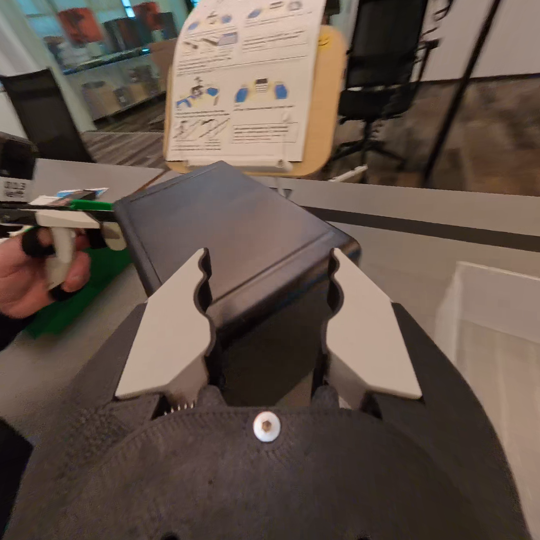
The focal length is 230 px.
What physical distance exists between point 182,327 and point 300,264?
0.113 meters

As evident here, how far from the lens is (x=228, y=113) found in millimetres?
426

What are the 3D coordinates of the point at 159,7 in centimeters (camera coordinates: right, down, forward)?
(-225.8, -538.4, 464.6)

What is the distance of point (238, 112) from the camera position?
1.375 ft

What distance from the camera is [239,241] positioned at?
20.2cm

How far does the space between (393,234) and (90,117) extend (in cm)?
582.7

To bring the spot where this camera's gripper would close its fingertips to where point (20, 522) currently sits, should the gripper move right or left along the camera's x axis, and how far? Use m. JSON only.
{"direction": "left", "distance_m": 0.045}

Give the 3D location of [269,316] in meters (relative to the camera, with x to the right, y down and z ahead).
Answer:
(0.000, 0.033, 0.159)

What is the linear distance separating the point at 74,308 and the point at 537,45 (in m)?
5.057

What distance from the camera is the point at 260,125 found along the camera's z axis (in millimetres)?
408

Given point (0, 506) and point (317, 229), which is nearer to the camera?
point (317, 229)

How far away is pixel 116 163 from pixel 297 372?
3.648 m

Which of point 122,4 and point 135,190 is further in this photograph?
point 122,4

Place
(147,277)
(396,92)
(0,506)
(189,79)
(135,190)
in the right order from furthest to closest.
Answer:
(396,92)
(135,190)
(189,79)
(0,506)
(147,277)

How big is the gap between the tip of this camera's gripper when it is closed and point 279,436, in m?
0.115

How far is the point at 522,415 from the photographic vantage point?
0.852ft

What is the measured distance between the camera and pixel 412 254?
44.2cm

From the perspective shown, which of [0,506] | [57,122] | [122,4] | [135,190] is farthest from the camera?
[122,4]

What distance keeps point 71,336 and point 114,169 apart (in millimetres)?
811

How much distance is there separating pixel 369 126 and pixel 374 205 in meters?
1.550

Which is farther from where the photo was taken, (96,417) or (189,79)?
(189,79)

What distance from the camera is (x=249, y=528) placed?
0.037m

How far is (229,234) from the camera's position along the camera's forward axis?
210 millimetres

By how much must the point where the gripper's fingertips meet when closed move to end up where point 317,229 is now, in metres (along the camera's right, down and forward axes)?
(0.041, -0.021, 0.047)

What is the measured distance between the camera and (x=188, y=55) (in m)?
0.442

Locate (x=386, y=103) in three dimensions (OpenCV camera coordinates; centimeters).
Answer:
(77.4, -110.4, 150.1)

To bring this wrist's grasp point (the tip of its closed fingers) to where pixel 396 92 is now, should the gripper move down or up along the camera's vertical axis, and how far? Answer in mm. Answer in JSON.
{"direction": "up", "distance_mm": 1164}
